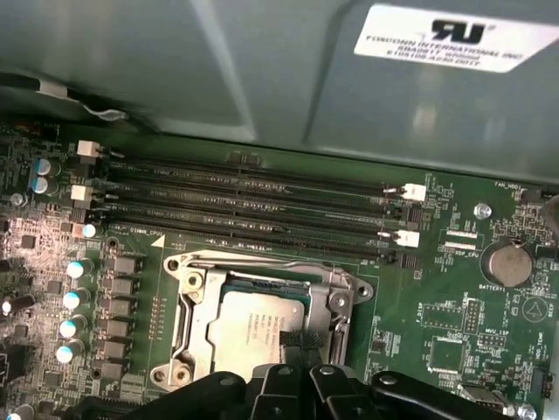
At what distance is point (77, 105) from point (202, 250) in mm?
85

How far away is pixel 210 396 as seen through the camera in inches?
3.86

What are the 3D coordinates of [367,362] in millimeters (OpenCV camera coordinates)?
(44, 75, 173)

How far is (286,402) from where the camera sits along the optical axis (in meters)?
0.090

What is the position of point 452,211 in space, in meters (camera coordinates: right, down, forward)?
(0.086, -0.001, 0.172)

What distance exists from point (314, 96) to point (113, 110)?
9.8 cm

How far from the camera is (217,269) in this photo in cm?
17.1

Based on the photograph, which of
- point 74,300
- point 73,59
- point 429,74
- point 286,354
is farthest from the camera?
point 74,300

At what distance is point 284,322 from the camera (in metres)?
0.165

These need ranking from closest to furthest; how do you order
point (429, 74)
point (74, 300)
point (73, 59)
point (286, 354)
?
point (429, 74)
point (73, 59)
point (286, 354)
point (74, 300)

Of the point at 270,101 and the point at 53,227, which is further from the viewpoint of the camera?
the point at 53,227

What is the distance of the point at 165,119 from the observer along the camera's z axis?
16.5 cm

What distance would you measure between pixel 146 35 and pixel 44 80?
7.4 cm

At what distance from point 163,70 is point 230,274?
10.1 cm

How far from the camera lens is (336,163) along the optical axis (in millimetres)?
172

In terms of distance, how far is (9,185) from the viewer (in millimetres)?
176

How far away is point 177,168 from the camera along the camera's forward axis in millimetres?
173

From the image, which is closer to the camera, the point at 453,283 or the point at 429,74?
the point at 429,74

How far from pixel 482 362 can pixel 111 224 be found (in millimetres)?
200

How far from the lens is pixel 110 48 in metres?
0.089

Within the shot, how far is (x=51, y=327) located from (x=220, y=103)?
14.7 cm

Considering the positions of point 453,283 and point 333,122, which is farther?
point 453,283

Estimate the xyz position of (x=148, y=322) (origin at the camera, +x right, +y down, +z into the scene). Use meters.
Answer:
(-0.067, 0.055, 0.175)
